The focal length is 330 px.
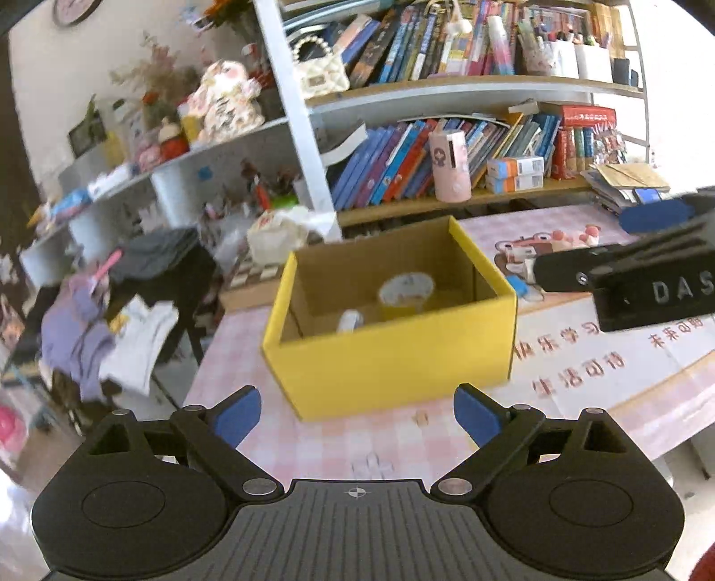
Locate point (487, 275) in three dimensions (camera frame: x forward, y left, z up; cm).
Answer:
(33.8, -13.8, 3.5)

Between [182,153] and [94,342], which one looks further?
[182,153]

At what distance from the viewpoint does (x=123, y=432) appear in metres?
0.074

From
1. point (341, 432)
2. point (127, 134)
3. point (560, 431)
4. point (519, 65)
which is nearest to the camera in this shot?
point (560, 431)

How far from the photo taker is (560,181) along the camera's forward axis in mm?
741

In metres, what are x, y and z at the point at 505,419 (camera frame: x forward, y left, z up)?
(0.094, -0.046, -0.035)

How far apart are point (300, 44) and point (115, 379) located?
2.549 ft

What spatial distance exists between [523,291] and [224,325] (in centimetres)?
50.8

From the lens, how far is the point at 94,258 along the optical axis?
0.840m

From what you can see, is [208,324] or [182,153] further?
[208,324]

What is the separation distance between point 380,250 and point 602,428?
0.420 meters

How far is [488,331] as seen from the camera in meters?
0.297

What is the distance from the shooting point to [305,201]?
2.504ft

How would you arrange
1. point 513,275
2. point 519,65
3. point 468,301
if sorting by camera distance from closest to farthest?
point 468,301 → point 513,275 → point 519,65

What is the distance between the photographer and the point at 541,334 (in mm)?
388

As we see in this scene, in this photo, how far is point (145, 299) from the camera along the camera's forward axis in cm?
65.5

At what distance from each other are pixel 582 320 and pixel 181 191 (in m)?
1.003

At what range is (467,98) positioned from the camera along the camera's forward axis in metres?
0.783

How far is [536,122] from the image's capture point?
70.3 cm

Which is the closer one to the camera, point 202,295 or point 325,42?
point 325,42

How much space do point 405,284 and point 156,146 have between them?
72.0cm

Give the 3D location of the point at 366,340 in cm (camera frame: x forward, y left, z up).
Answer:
(29.3, -0.7, -2.8)

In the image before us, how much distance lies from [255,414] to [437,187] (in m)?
0.716
